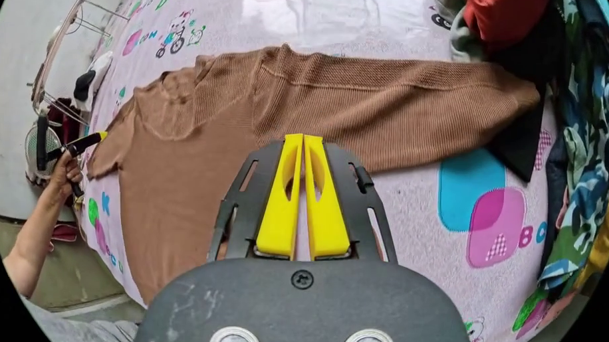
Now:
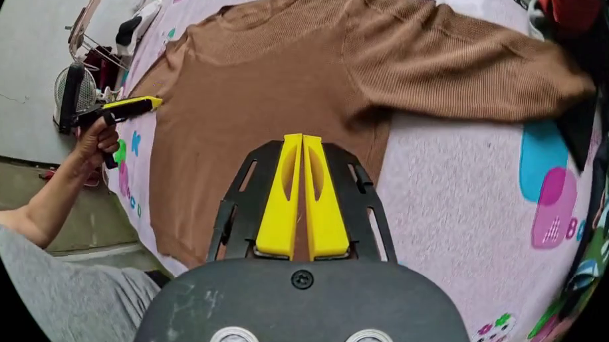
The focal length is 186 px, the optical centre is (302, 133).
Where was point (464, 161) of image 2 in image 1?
hidden
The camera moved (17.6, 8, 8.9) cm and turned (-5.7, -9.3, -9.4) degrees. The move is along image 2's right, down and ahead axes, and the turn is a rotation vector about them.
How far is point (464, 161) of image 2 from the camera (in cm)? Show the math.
In image 1: hidden, so can't triangulate
Estimated depth ≈ 17.5 cm
